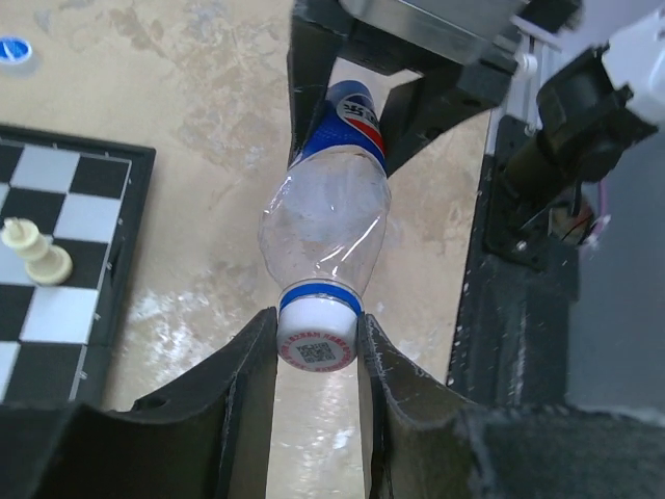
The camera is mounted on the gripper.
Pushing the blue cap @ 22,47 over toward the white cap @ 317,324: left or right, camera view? right
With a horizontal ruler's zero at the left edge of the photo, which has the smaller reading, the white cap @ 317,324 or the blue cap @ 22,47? the blue cap
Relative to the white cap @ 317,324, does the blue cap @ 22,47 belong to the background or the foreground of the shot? the background
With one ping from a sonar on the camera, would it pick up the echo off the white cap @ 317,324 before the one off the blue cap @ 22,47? yes
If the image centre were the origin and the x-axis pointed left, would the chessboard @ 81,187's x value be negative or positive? positive
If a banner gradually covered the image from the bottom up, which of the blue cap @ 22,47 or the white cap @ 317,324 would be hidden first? the white cap
